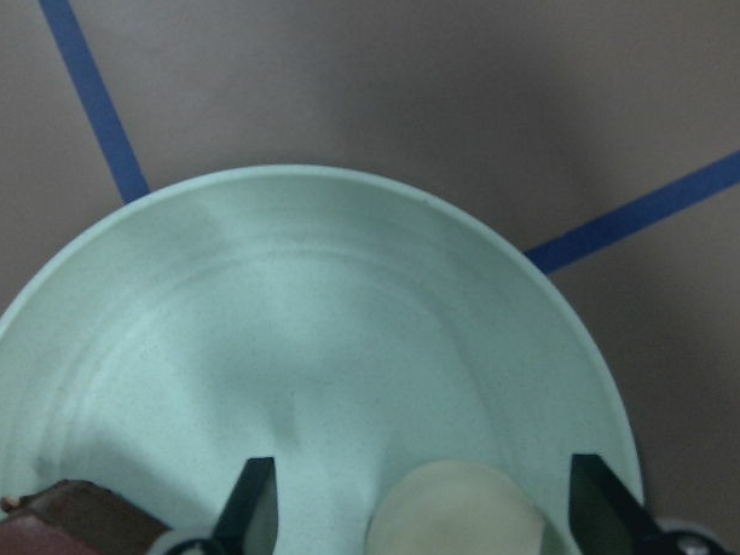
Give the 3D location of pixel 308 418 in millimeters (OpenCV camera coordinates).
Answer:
(-20, 45, 180)

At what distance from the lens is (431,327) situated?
0.585 feet

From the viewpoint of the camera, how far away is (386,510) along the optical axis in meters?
0.175

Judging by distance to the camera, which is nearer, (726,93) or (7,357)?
(7,357)

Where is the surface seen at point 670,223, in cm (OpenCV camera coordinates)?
(9.9, -1.8, 18.3)

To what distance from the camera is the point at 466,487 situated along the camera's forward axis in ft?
0.574

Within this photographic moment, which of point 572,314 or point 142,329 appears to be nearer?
point 572,314

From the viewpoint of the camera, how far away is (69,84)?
19.5 cm

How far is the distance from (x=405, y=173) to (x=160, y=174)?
0.083 meters

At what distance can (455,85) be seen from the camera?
0.621 feet

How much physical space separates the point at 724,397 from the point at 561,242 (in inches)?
2.82

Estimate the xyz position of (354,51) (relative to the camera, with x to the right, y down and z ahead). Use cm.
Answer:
(-0.5, -7.8, 19.2)

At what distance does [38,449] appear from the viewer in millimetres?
175

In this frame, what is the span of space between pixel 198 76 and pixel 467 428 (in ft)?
0.487

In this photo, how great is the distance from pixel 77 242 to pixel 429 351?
0.109m

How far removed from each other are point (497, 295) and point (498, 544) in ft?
0.249

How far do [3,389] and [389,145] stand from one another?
140 mm

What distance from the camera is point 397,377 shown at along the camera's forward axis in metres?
0.179

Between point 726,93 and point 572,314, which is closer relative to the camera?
point 572,314

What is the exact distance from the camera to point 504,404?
0.174 metres

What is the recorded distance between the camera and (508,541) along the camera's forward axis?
0.170 metres
